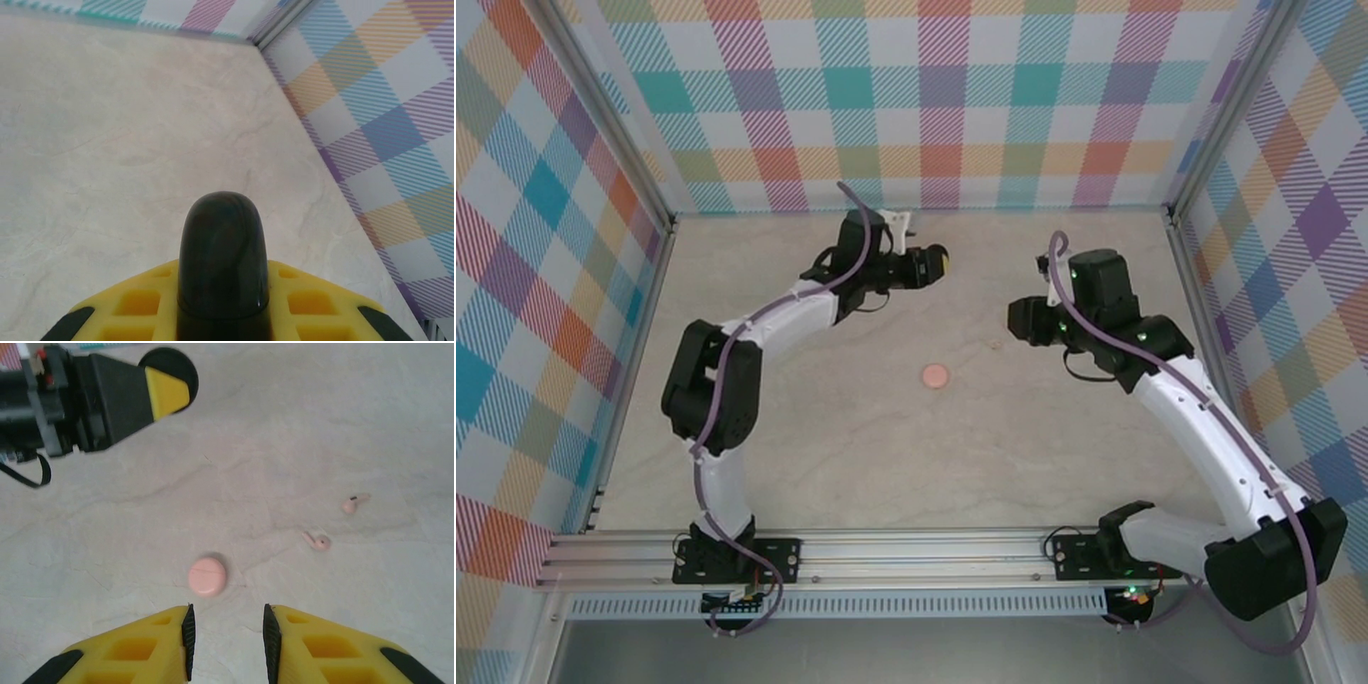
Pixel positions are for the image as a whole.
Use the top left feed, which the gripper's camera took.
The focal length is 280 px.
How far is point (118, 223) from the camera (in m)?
0.262
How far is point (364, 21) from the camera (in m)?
0.546
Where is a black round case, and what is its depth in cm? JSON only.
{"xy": [223, 259], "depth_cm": 6.2}
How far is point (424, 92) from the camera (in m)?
0.516
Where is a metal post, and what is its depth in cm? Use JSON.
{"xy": [280, 21], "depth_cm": 61.9}
